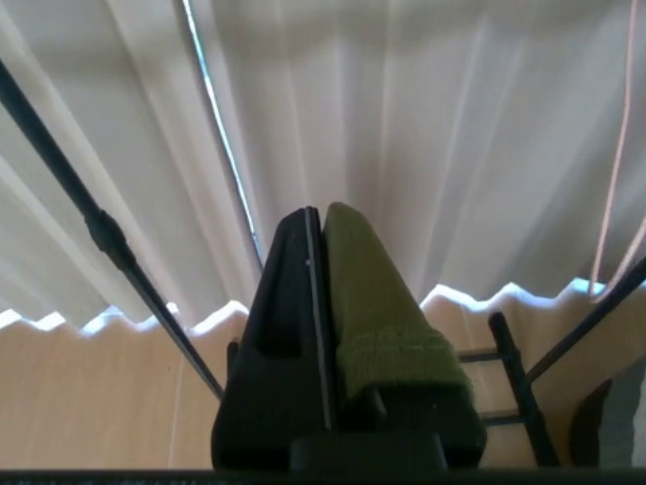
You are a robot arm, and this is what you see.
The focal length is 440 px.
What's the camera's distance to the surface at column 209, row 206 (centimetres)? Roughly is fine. 88
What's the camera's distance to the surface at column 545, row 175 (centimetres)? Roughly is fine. 83
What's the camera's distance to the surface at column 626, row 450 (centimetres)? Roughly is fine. 79
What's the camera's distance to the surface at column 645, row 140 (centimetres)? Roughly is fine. 77
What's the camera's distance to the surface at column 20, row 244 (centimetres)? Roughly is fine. 95
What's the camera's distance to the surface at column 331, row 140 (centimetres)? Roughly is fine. 74
